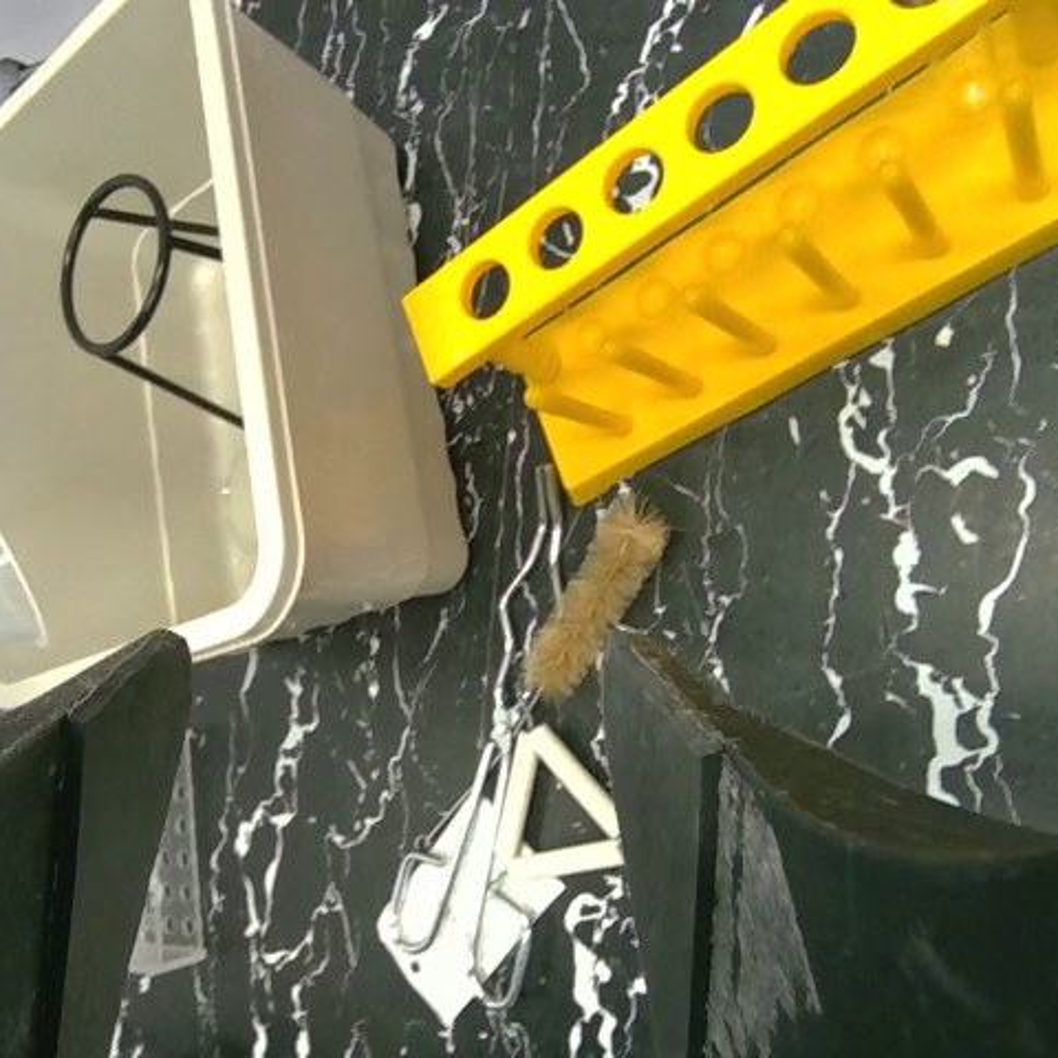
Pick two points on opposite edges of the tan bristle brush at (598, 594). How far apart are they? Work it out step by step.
Physical size: about 9.3 cm
Edge pixels: (542, 696), (647, 507)
Size in the image = sqrt((647 - 542)^2 + (696 - 507)^2) = 216 px
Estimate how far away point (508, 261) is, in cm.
33.7
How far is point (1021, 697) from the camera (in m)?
0.310
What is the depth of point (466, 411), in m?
0.459
